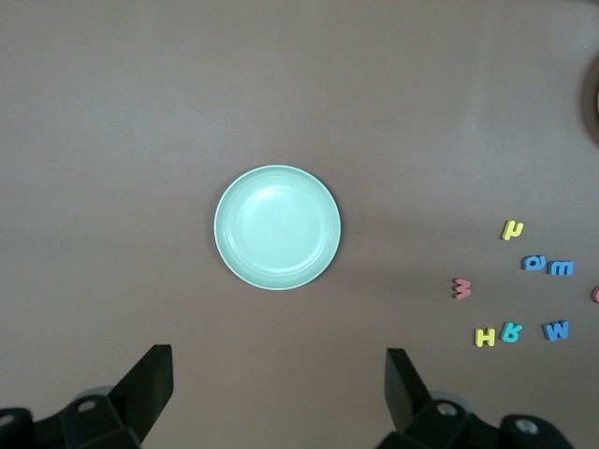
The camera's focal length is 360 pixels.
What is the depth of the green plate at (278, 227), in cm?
56.2
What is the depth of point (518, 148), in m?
0.583
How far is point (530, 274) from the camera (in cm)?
61.4
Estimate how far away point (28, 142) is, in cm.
57.0
